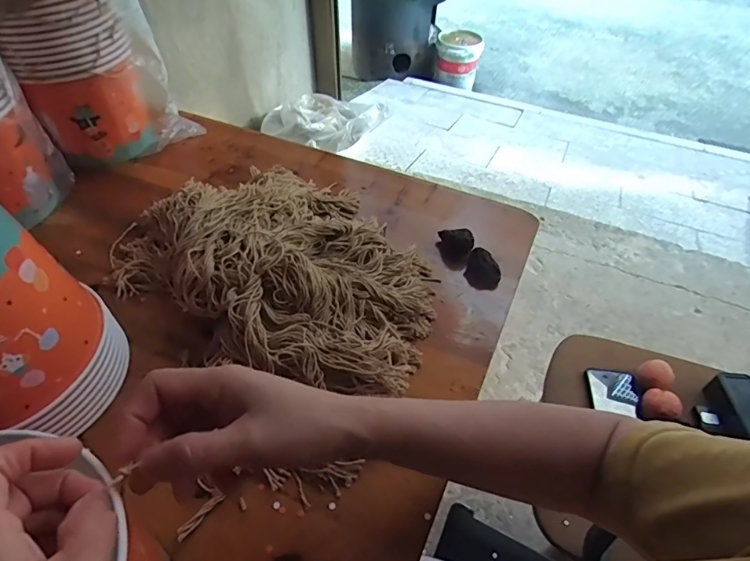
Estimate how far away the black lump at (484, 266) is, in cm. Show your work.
Edges: (481, 247), (481, 290)
Physical size ≈ 4.9 cm
Size in pixels = 290 - 247 = 43 px
Focal length ≈ 450 px
Distance from the camera = focal length * physical size / size in pixels = 450 * 4.9 / 43 = 51.3 cm
